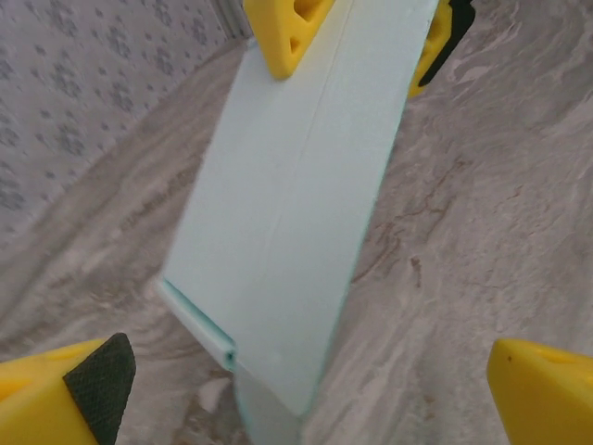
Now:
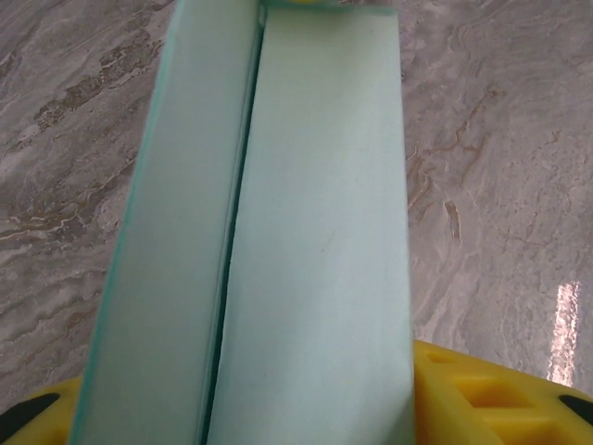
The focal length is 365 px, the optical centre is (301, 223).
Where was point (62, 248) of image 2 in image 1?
[118, 315]
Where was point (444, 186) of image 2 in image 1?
[410, 244]
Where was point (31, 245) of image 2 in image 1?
[98, 313]
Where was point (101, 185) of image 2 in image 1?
[152, 268]
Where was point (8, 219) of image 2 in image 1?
[90, 296]
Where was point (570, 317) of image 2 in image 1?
hidden
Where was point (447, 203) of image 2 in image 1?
[412, 258]
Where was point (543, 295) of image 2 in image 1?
[499, 334]
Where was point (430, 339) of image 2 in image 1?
[385, 380]
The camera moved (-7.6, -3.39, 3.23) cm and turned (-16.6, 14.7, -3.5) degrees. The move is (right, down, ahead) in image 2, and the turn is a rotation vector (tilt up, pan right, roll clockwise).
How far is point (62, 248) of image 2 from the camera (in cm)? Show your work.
In image 1: (118, 315)
Lens distortion: small
Without the rotation = (118, 315) rotated by (16.6, -14.7, 3.5) degrees = (-15, 198)
Shift in x = -15 - 62 = -77 px
Pixels from centre = -15 - 301 = -316 px
Depth = (focal length * move right - pixels from centre * move ahead) / shift = (365 * (-7.6) - (-316) * 3.23) / (-77) = (-2774 - (-1020.68)) / (-77) = -1753.32 / (-77) = 22.8 cm
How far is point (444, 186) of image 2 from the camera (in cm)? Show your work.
In image 1: (410, 244)
Lens distortion: small
Without the rotation = (410, 244) rotated by (16.6, -14.7, 3.5) degrees = (316, 141)
Shift in x = 316 - 444 = -128 px
Pixels from centre = 316 - 301 = 15 px
Depth = (focal length * move right - pixels from centre * move ahead) / shift = (365 * (-7.6) - 15 * 3.23) / (-128) = (-2774 - 48.45) / (-128) = -2822.45 / (-128) = 22.1 cm
